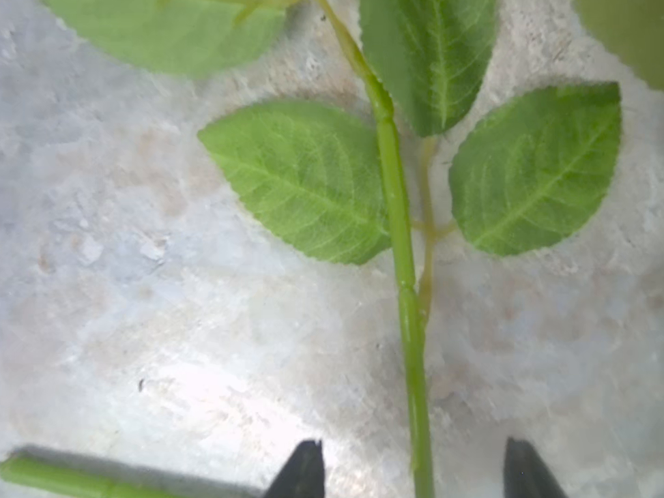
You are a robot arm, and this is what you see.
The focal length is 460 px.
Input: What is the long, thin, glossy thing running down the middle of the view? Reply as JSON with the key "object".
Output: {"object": "green plant stem"}
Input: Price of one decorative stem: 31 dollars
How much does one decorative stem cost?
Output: 31 dollars
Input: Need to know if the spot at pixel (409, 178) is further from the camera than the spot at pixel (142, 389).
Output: No
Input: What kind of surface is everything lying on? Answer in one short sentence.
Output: It is a mottled, pale grey surface with faint brownish patches.
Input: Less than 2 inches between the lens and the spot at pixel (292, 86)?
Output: No
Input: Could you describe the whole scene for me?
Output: A green stem with serrated, veined leaves, which looks artificial, lies on a mottled grey surface. Part of another green rod or stem shows at the lower left, and two dark gripper tips poke in from the bottom edge.
